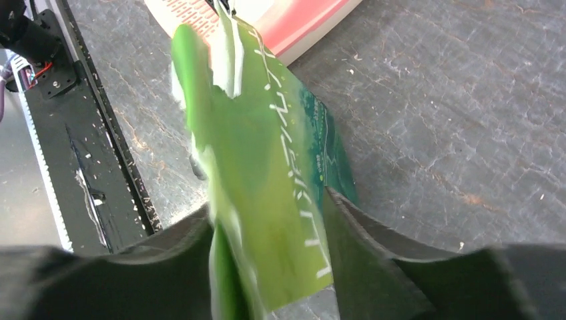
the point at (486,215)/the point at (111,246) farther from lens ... the point at (111,246)
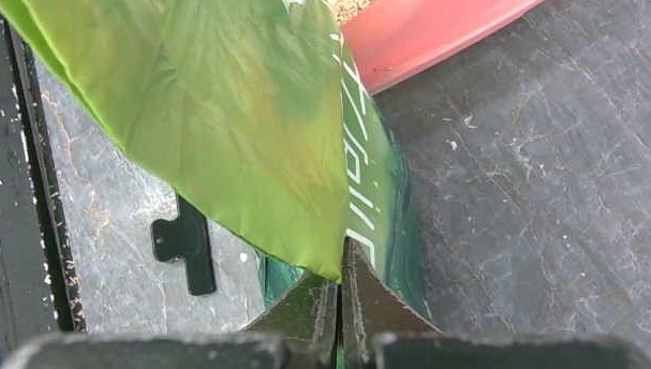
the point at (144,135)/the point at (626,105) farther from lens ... the point at (626,105)
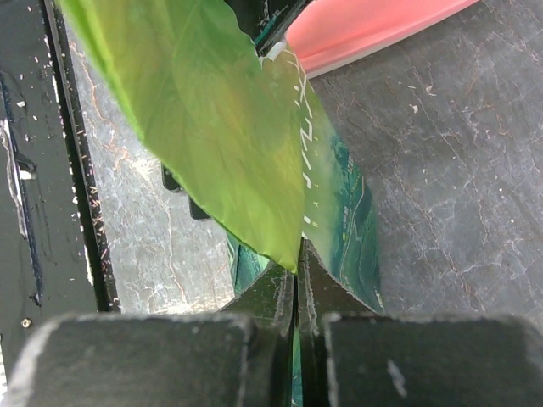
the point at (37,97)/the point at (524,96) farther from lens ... the point at (37,97)
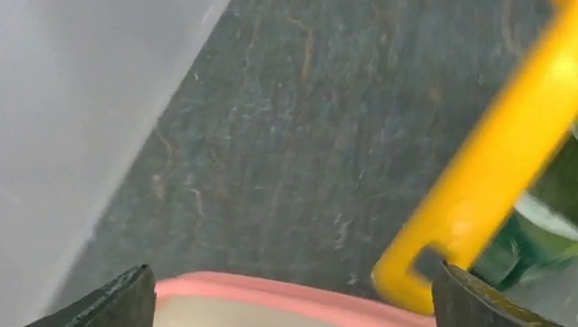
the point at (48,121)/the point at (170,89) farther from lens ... the point at (170,89)
